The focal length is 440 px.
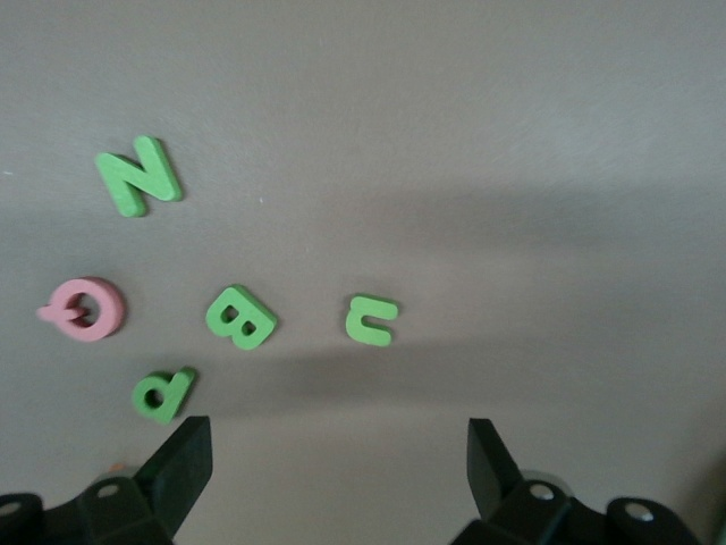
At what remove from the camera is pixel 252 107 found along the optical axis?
20.8cm

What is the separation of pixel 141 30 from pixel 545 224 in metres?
0.213

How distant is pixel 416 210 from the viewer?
0.718 ft

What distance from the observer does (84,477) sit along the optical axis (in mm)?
247

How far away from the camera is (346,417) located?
0.790ft

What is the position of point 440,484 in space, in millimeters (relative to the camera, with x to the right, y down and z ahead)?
(42, 118, 250)

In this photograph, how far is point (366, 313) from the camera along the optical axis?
0.222 metres

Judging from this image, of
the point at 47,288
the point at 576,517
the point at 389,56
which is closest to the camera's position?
the point at 576,517

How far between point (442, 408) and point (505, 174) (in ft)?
0.418

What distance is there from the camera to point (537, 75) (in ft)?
0.679

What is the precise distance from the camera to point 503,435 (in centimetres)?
24.4

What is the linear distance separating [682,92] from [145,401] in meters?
0.310

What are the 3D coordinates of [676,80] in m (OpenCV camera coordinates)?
(0.148, -0.094, 0.208)

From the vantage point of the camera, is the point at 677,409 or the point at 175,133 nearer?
the point at 175,133

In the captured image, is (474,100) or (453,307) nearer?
(474,100)

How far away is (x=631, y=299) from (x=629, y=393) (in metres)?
0.054

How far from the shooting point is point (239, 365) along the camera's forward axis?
0.234m

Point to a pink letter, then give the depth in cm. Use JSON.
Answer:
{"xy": [83, 308], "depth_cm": 22.6}
